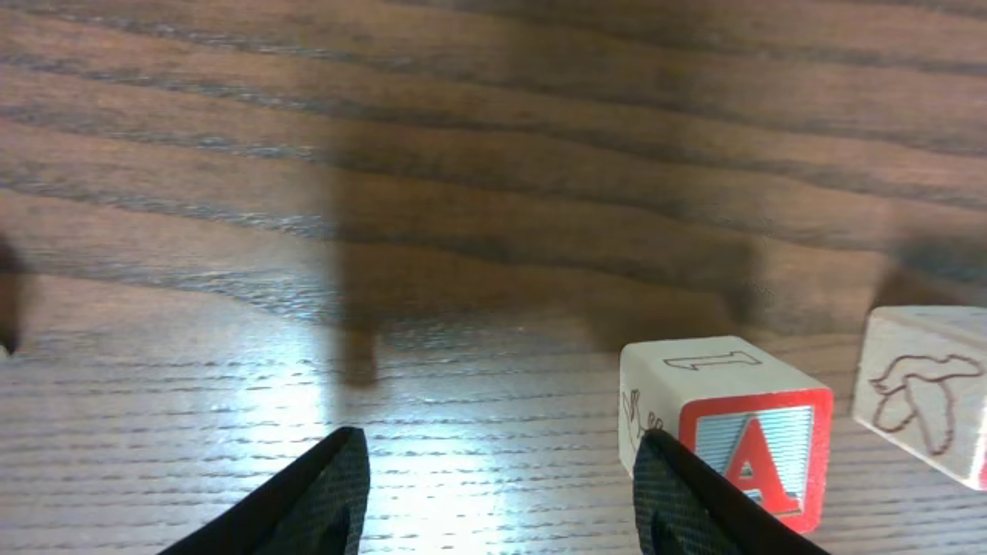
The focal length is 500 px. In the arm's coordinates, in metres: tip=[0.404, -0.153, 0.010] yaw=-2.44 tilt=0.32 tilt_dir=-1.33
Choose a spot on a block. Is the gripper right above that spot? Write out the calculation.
Block: pixel (707, 390)
Going straight down, the gripper lands at: (480, 410)
Gap right in the picture ~ 0.037 m
Gap up in the picture ~ 0.014 m
Picture right, in the arm's axes = (cos(yaw), sin(yaw)) = (cos(-2.44), sin(-2.44)) = (-0.764, -0.645)
Picture up, in the arm's axes = (-sin(yaw), cos(yaw)) = (0.645, -0.764)
Move = gap right * picture right + gap up * picture up = 0.037 * (-0.764, -0.645) + 0.014 * (0.645, -0.764) = (-0.019, -0.035) m
Target = tip + move = (0.404, -0.153) + (-0.019, -0.035) = (0.385, -0.188) m
Length of the move = sqrt((-0.019)**2 + (-0.035)**2) = 0.040 m
Lined up (within 0.02 m)? 0.040 >= 0.02, so no
